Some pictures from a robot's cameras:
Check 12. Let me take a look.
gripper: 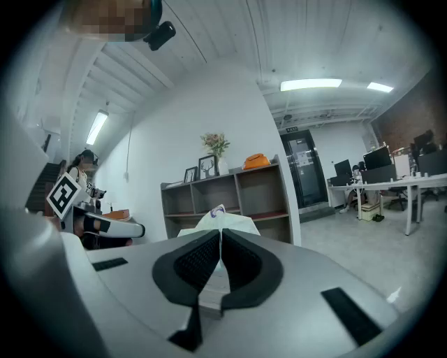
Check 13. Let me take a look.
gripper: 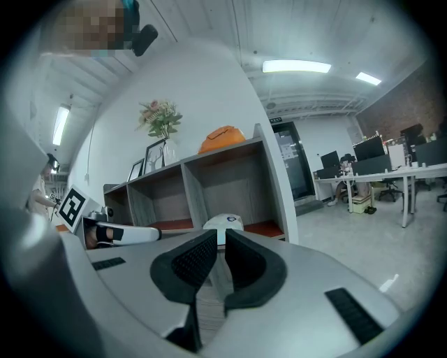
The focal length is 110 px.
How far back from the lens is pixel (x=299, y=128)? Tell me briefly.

The camera sees pixel (x=299, y=128) at a depth of 109.6 inches.

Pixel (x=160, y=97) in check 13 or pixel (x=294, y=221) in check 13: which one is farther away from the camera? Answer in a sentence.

Comparing pixel (x=160, y=97) in check 13 with pixel (x=294, y=221) in check 13, the object at greater depth is pixel (x=160, y=97) in check 13.

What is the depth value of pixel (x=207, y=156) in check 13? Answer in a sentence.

The estimated depth of pixel (x=207, y=156) in check 13 from the camera is 12.5 inches.

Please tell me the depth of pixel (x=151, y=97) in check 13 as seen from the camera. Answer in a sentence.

Measured from the camera, pixel (x=151, y=97) in check 13 is 22.5 inches away.

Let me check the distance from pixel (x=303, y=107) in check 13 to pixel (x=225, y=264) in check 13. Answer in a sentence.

As the crow flies, pixel (x=303, y=107) in check 13 to pixel (x=225, y=264) in check 13 is 153.6 inches.

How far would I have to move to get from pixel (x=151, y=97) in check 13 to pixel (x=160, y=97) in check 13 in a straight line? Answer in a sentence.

Pixel (x=151, y=97) in check 13 and pixel (x=160, y=97) in check 13 sit about 4.3 inches from each other.

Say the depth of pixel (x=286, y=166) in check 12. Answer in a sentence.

The z-distance from the camera to pixel (x=286, y=166) in check 12 is 25.0 inches.

